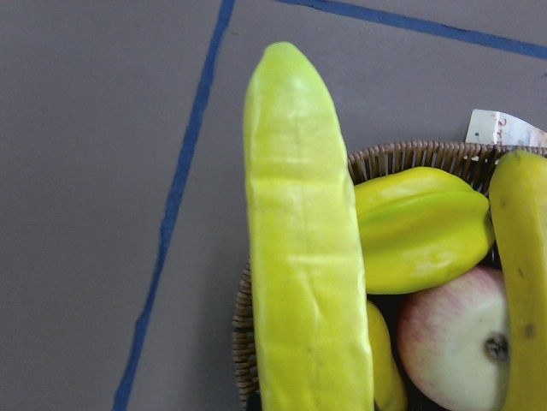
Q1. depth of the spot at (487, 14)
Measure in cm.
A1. 29.9 centimeters.

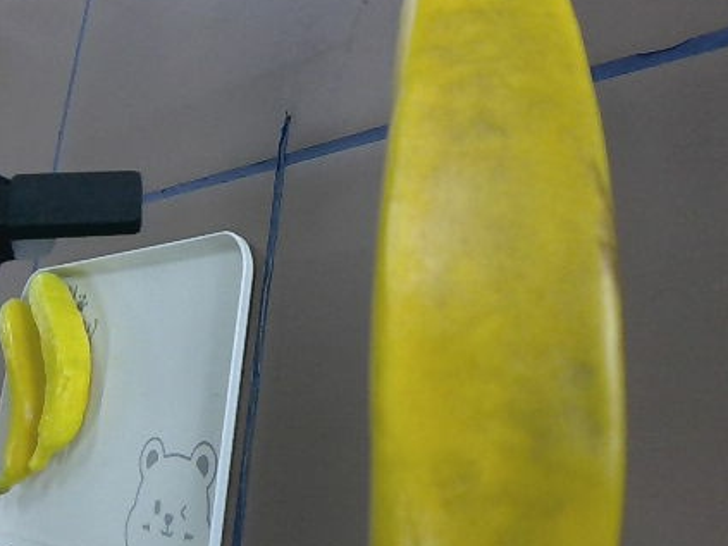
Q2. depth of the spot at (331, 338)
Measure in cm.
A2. 52.2 centimeters.

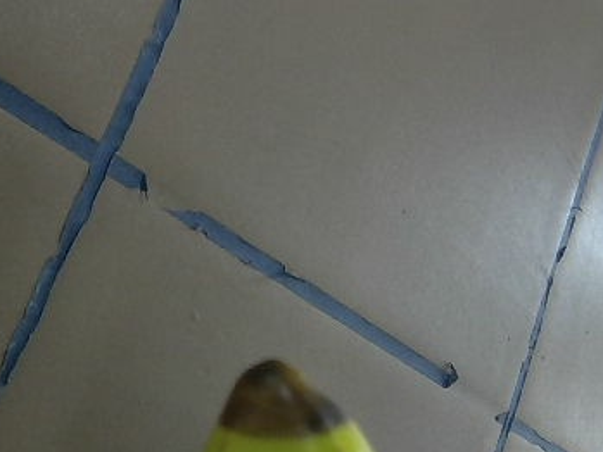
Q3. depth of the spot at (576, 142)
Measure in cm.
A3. 64.1 centimeters.

